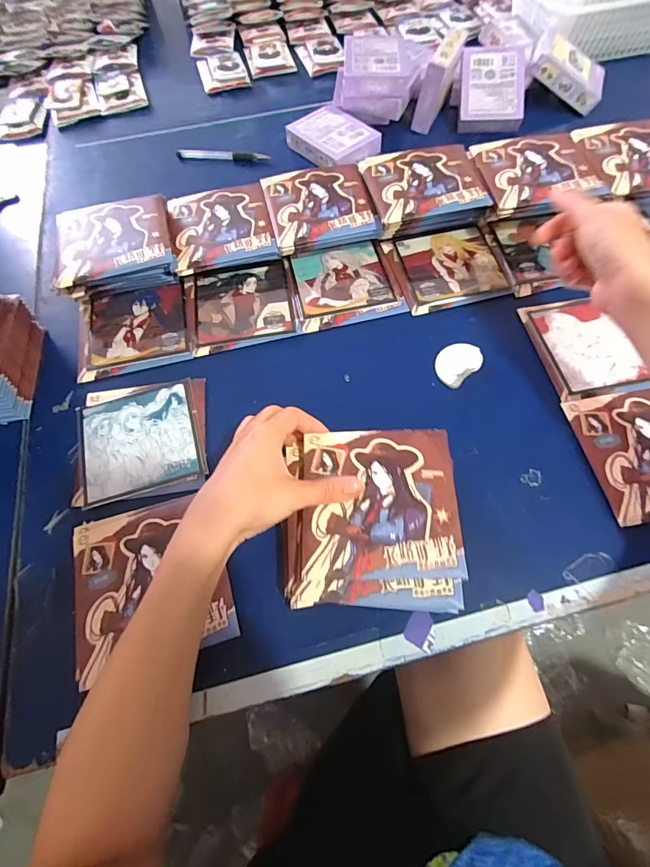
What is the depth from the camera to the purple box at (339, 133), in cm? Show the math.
Opposite edges: (286, 126), (380, 152)
True size parallel to the image plane: about 13.4 cm
Apparent size = sqrt((380 - 286)^2 + (152 - 126)^2) = 98 px
Focal length: about 420 px
Distance from the camera = focal length * true size / apparent size = 420 * 13.4 / 98 = 57.4 cm
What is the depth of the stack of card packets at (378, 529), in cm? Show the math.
Opposite edges: (282, 526), (461, 526)
True size parallel to the image plane: about 13.9 cm
Apparent size = 461 - 282 = 179 px
Distance from the camera = focal length * true size / apparent size = 420 * 13.9 / 179 = 32.6 cm
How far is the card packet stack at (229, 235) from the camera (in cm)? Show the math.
Opposite edges: (170, 239), (270, 219)
True size parallel to the image plane: about 11.8 cm
Apparent size = sqrt((270 - 170)^2 + (239 - 219)^2) = 102 px
Distance from the camera = focal length * true size / apparent size = 420 * 11.8 / 102 = 48.6 cm
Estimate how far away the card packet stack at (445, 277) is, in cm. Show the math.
Opposite edges: (395, 280), (494, 255)
True size parallel to the image plane: about 11.6 cm
Apparent size = sqrt((494 - 395)^2 + (280 - 255)^2) = 102 px
Distance from the camera = focal length * true size / apparent size = 420 * 11.6 / 102 = 47.8 cm
